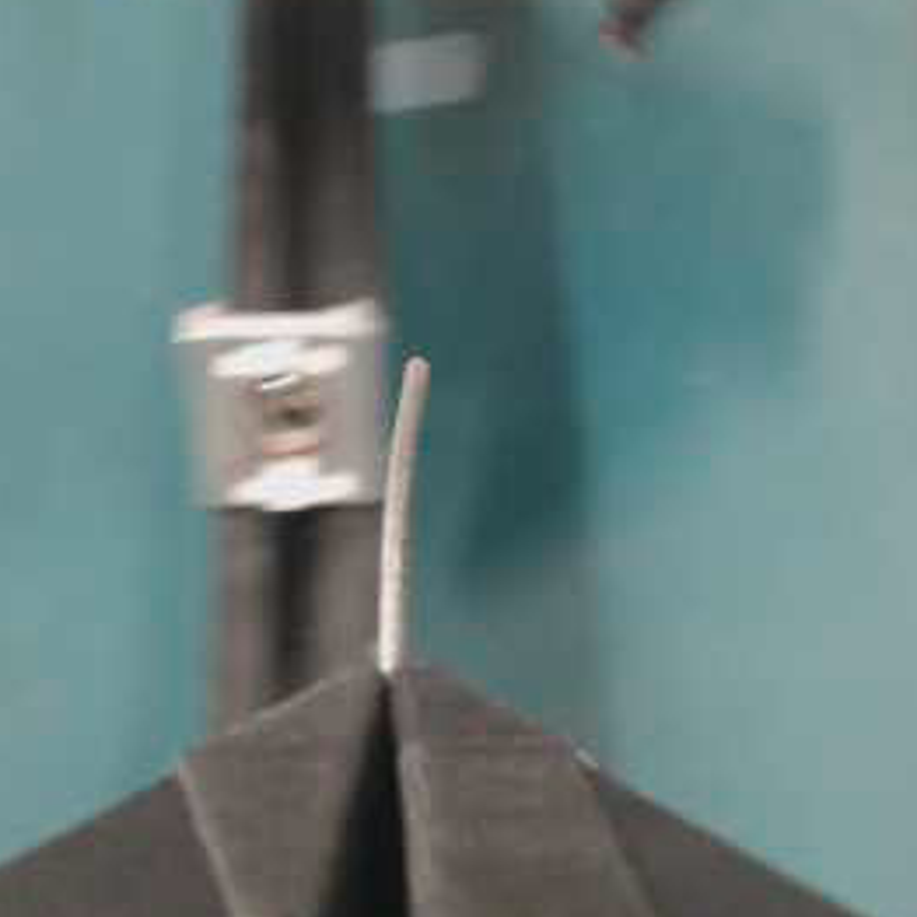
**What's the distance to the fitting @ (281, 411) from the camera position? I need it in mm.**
Around 246 mm

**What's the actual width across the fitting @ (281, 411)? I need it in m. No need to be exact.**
Around 0.02 m

